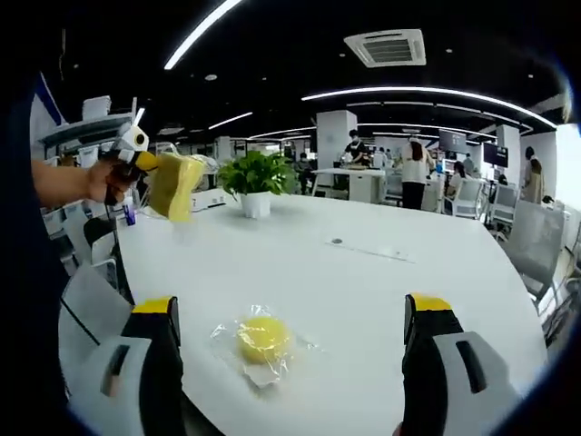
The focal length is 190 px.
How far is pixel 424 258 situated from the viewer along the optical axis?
1.532ft

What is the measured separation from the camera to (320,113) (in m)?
5.07

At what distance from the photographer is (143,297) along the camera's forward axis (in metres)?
0.34

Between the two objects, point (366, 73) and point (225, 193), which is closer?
point (225, 193)

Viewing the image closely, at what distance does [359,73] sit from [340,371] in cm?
382.9

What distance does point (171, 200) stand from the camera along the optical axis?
20.6cm

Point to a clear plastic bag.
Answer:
(230,343)

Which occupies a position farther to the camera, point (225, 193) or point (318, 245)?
point (225, 193)

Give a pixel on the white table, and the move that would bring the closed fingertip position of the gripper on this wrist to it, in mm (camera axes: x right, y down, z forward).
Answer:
(381,272), offset (219, 93, 308)

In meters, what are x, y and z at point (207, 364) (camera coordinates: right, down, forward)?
(-0.132, 0.234, 0.208)

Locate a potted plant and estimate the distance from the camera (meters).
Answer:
(253,178), 0.783 meters

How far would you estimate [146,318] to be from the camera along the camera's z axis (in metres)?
0.06

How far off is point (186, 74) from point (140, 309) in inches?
144.38

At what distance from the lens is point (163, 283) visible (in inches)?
15.82

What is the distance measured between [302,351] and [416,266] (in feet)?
1.26

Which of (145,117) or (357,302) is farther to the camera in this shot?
(145,117)

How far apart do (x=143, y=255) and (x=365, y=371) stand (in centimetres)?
74.5

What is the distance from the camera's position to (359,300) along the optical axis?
1.160 ft

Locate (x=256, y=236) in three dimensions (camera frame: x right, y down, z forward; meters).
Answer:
(-0.133, 0.081, 0.709)

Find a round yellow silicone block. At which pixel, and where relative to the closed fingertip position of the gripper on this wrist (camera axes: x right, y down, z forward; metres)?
[262,337], offset (-0.054, 0.123, 0.108)

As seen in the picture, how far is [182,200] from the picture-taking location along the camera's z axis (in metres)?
0.21
